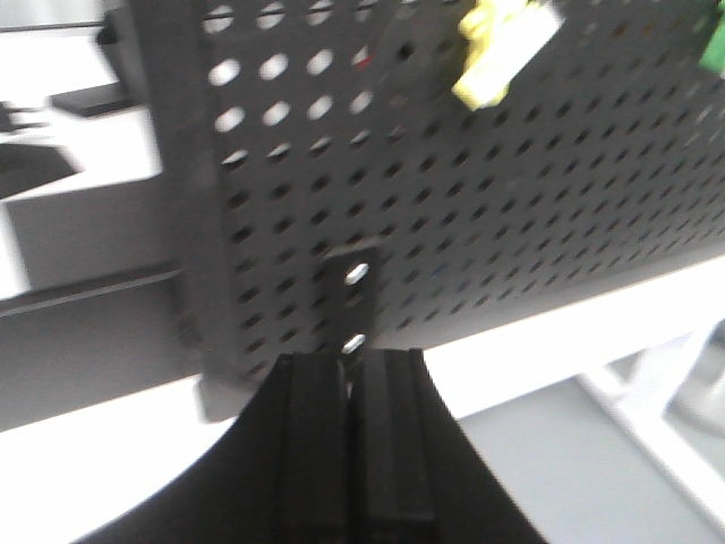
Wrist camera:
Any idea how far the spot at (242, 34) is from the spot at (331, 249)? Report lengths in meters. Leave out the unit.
0.096
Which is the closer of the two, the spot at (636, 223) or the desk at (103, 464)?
desk at (103, 464)
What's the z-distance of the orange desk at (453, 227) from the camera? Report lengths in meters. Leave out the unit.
Not found.
